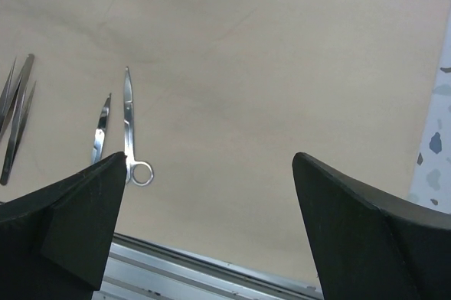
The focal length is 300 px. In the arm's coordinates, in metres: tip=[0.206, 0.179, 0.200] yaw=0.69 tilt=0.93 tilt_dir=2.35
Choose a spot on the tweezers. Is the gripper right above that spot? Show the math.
Tweezers: pixel (12, 96)
Where the gripper would land: (230, 149)
Offset right in the picture ≈ -0.258 m
Offset up in the picture ≈ 0.061 m
Picture right, in the arm's axes = (cos(yaw), sin(yaw)) = (cos(0.69), sin(0.69)) = (0.771, 0.637)
Picture up, in the arm's axes = (-sin(yaw), cos(yaw)) = (-0.637, 0.771)
Move = offset right * picture right + offset up * picture up = -0.258 * (0.771, 0.637) + 0.061 * (-0.637, 0.771) = (-0.238, -0.117) m
New position = tip + move = (0.206, 0.179) + (-0.238, -0.117) = (-0.032, 0.062) m
Distance to move = sqrt((-0.238)^2 + (-0.117)^2) = 0.265 m
Lined up (within 0.02 m)? 0.265 >= 0.02, so no
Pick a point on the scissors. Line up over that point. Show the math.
Scissors: pixel (128, 132)
Where the gripper would land: (230, 149)
Offset right in the picture ≈ -0.115 m
Offset up in the picture ≈ 0.018 m
Picture right, in the arm's axes = (cos(yaw), sin(yaw)) = (cos(0.69), sin(0.69)) = (0.771, 0.637)
Picture up, in the arm's axes = (-sin(yaw), cos(yaw)) = (-0.637, 0.771)
Move = offset right * picture right + offset up * picture up = -0.115 * (0.771, 0.637) + 0.018 * (-0.637, 0.771) = (-0.100, -0.059) m
New position = tip + move = (0.206, 0.179) + (-0.100, -0.059) = (0.106, 0.120) m
Distance to move = sqrt((-0.100)^2 + (-0.059)^2) = 0.116 m
Already lined up (within 0.02 m)? 0.116 >= 0.02, so no
